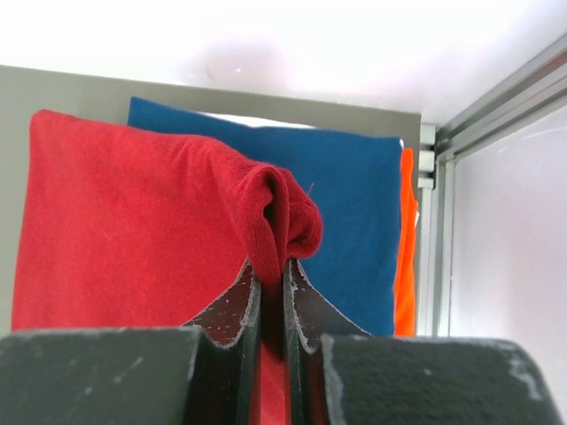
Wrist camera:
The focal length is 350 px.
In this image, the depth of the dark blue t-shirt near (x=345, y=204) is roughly 27 centimetres.
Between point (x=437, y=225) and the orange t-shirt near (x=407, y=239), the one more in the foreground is the orange t-shirt near (x=407, y=239).
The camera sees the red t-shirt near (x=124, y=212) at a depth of 21 centimetres.
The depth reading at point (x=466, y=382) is 3 centimetres.
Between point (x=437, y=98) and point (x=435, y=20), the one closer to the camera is point (x=435, y=20).
